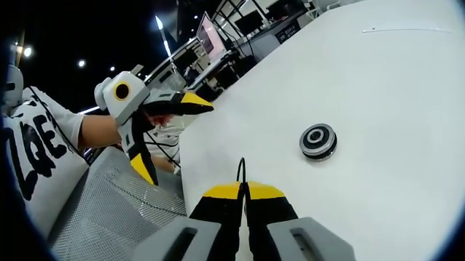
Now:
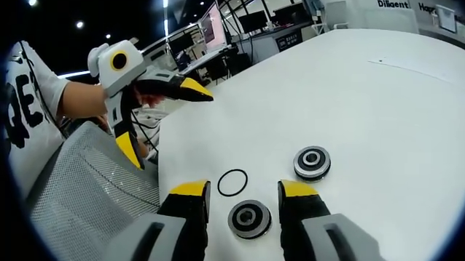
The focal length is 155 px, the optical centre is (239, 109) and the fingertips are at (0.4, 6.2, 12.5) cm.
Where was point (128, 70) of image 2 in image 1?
[133, 98]
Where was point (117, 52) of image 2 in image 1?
[118, 84]
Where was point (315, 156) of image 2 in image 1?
[318, 133]
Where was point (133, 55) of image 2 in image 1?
[133, 83]
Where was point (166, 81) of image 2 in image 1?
[168, 100]
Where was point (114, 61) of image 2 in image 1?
[117, 92]
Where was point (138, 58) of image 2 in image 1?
[139, 85]
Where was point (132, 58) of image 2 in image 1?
[133, 86]
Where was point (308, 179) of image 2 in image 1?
[316, 156]
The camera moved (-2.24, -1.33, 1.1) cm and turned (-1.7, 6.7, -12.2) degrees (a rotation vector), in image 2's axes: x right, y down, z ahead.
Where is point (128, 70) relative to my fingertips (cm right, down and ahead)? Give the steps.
In image 1: (133, 98)
Lens distortion: too large to triangulate
Depth by eye ~ 17.7 cm
Right of the camera ~ -16.0 cm
Down from the camera ~ -5.7 cm
Offset = (right, down, depth) - fingertips = (-16.0, -5.7, 17.7) - (0.4, 6.2, 12.5) = (-16.4, -11.9, 5.2) cm
Between the fingers? no
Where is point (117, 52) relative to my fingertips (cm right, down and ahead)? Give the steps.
In image 1: (118, 84)
Lens distortion: too large to triangulate
Depth by eye ~ 15.1 cm
Right of the camera ~ -16.5 cm
Down from the camera ~ -7.8 cm
Offset = (right, down, depth) - fingertips = (-16.5, -7.8, 15.1) - (0.4, 6.2, 12.5) = (-16.9, -14.0, 2.6) cm
Between the fingers? no
